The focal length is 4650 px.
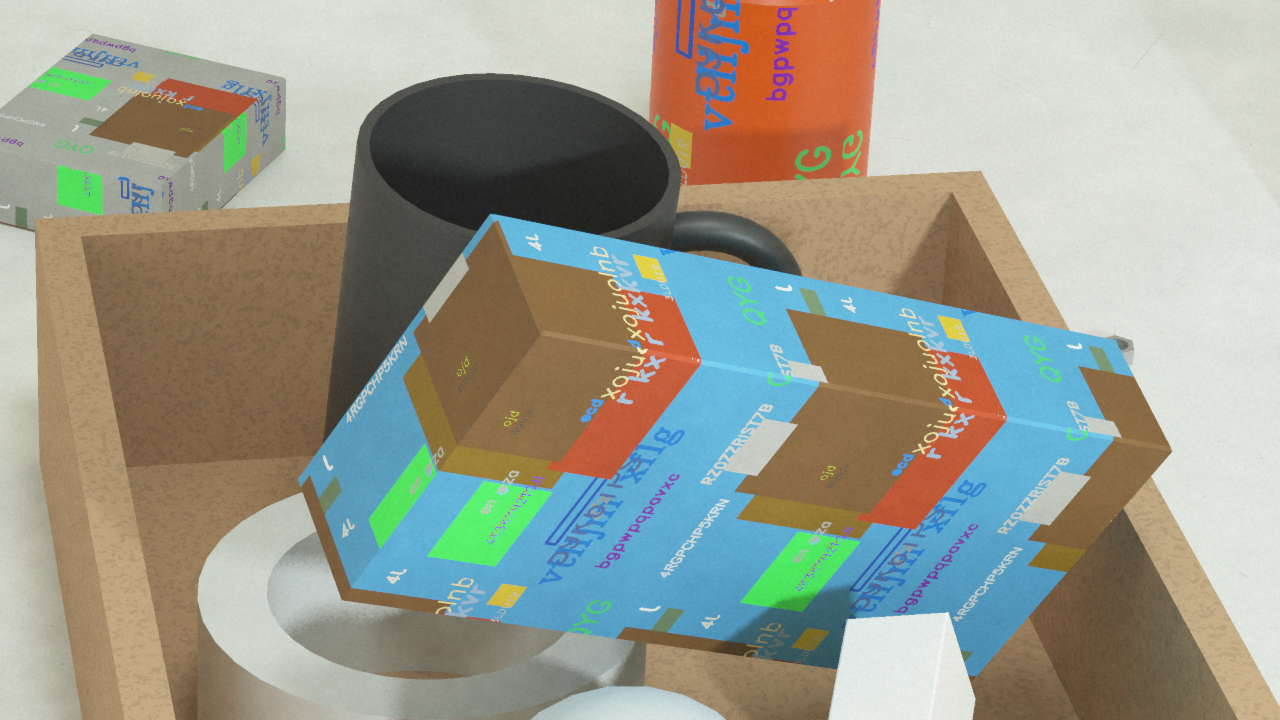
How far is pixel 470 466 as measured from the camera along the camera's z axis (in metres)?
1.001

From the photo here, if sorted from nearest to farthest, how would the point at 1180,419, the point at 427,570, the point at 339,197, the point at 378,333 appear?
the point at 427,570 → the point at 378,333 → the point at 1180,419 → the point at 339,197

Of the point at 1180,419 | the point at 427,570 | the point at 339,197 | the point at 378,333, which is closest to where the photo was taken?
the point at 427,570

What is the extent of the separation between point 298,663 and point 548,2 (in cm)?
48.2

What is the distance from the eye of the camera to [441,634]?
117.9cm

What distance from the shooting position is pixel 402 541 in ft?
3.323

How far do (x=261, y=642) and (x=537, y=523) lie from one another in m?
0.111

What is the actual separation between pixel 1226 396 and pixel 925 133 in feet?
0.581

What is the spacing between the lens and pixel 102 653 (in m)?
1.086

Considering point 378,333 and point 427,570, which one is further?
point 378,333

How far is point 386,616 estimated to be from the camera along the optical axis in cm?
117.5

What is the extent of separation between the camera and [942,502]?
1067 millimetres

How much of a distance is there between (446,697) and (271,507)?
0.094 metres

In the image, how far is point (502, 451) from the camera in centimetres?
100.1

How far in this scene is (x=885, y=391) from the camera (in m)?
1.031

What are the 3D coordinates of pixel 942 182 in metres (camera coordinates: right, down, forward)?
(0.083, -0.049, 1.276)

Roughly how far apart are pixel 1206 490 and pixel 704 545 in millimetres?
276

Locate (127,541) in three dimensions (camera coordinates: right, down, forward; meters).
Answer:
(-0.121, 0.043, 1.097)

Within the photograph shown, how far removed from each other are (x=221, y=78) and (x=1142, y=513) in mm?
403

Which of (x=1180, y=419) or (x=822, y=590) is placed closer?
(x=822, y=590)

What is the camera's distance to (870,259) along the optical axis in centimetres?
127.8

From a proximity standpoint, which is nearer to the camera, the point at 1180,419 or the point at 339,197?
the point at 1180,419

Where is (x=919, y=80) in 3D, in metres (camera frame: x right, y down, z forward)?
(0.090, -0.090, 1.501)
